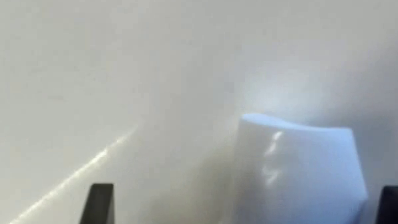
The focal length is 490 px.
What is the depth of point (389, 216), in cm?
15.2
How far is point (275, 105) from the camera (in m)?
0.19
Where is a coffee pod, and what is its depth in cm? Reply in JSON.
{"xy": [292, 191], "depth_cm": 16.4}
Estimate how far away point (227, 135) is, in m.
0.19
